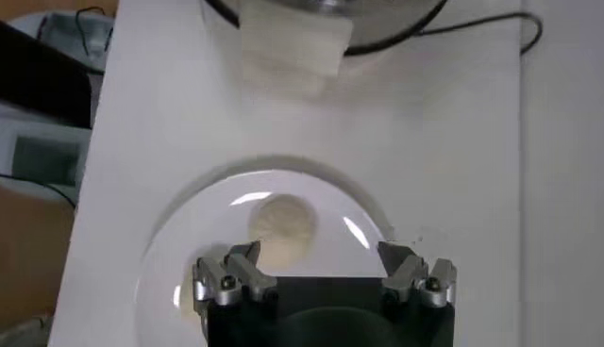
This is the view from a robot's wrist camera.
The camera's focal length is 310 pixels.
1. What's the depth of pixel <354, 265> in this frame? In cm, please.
The depth is 38.7cm.
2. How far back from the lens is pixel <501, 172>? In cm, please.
The camera is 43.5cm from pixel <501, 172>.
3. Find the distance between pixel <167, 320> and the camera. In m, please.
Roughly 0.351m.
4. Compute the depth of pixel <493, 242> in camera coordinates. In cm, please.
The camera is 42.2cm from pixel <493, 242>.
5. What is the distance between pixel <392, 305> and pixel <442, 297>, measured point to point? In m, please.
Around 0.024m, point to point.
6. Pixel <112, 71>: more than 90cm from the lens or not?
No
